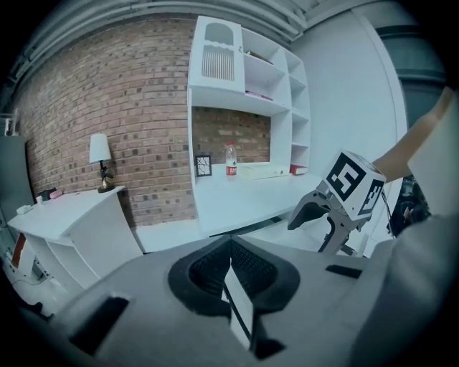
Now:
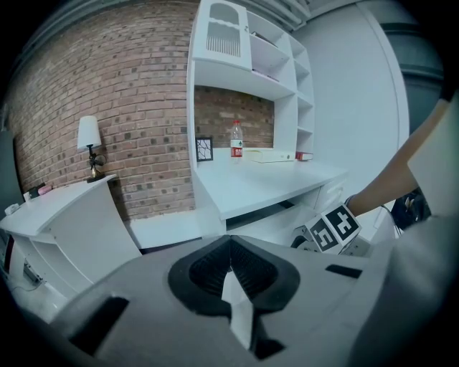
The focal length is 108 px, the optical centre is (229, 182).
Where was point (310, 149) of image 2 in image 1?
[305, 162]
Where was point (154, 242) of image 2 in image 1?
[157, 247]
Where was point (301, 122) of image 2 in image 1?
[297, 136]
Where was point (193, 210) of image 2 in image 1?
[194, 219]
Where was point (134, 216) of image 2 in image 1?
[140, 222]
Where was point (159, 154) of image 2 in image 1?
[164, 169]
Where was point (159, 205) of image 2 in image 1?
[163, 214]
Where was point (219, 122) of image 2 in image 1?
[218, 139]
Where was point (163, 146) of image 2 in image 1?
[167, 162]
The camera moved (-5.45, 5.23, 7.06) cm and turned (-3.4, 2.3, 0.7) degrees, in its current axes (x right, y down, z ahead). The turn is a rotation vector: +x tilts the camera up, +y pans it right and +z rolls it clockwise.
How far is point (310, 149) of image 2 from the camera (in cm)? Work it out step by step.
In image 1: (305, 162)
Lens distortion: too large to triangulate
Estimated depth ≈ 82.1 cm
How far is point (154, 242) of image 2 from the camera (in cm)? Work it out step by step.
In image 1: (157, 247)
Lens distortion: too large to triangulate
Estimated depth ≈ 76.6 cm
